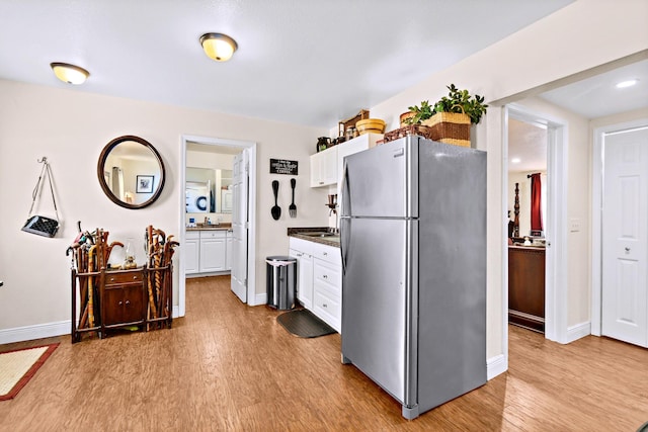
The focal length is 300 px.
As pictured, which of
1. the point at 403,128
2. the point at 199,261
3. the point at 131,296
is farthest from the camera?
the point at 199,261

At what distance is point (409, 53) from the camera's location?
7.45 feet

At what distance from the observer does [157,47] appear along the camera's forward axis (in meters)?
2.22

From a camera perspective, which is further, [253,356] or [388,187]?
[253,356]

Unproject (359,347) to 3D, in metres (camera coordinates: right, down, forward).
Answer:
(0.26, 0.96, 2.20)

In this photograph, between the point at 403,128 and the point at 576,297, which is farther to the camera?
the point at 576,297

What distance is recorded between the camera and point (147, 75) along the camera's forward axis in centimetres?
270

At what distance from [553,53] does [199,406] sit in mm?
3030

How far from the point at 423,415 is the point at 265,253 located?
2720 millimetres

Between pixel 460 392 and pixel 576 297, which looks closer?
pixel 460 392

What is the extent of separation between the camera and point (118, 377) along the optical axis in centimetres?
220

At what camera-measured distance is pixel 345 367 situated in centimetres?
237

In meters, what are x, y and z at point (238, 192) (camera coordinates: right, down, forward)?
(-1.24, -0.34, 4.34)

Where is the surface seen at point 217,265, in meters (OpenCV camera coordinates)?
(-1.99, 0.92, 5.60)

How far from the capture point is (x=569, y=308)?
9.65 feet

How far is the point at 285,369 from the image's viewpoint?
233 cm

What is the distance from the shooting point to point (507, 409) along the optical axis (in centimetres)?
187

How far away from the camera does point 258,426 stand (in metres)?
1.71

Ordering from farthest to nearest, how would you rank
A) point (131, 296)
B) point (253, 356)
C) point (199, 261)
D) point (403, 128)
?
point (199, 261)
point (131, 296)
point (253, 356)
point (403, 128)

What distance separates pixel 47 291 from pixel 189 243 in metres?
2.40

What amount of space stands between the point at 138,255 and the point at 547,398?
388 cm

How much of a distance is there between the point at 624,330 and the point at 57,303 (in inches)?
222

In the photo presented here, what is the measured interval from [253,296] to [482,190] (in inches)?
119
